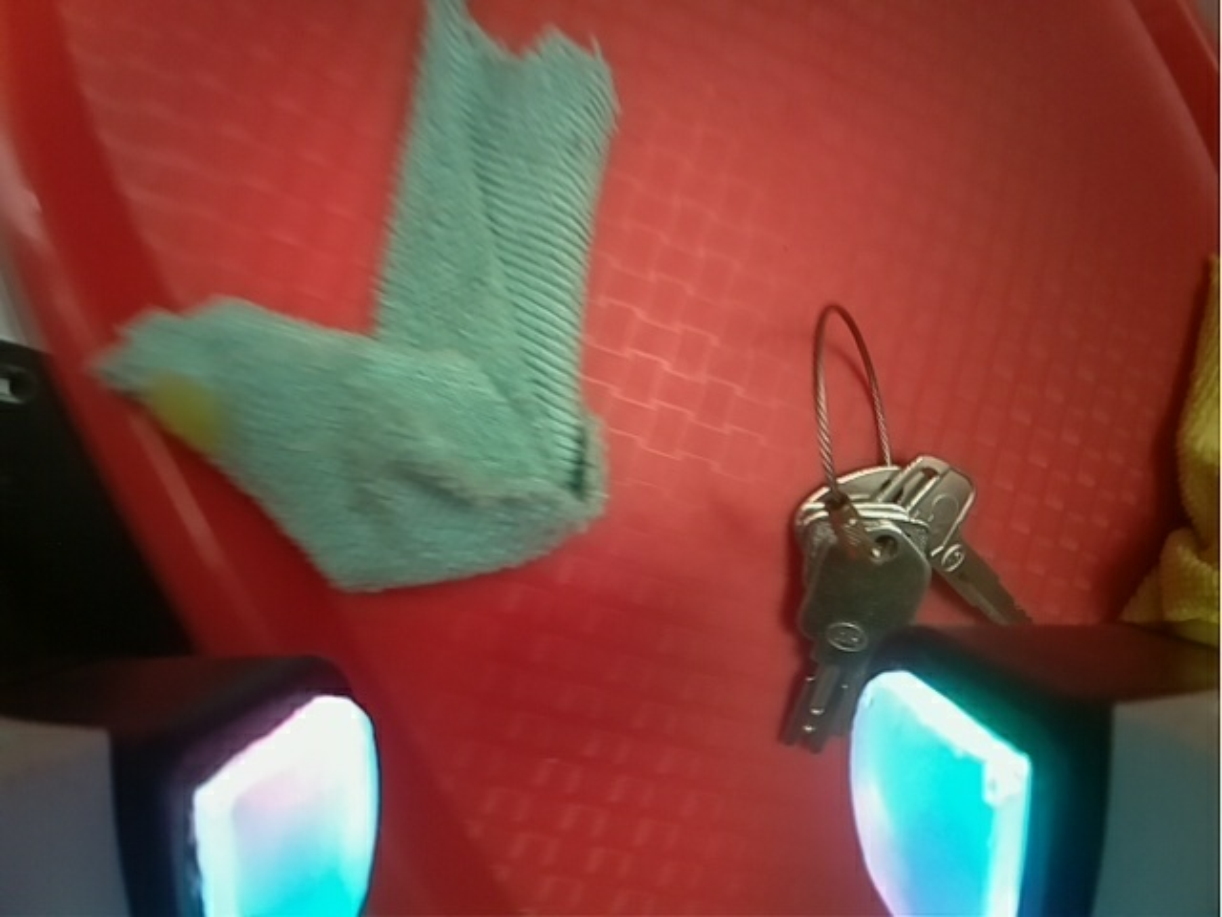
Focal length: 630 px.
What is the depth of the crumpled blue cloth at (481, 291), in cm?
11.3
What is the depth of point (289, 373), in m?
0.101
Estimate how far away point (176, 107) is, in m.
0.105
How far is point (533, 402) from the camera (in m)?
0.110
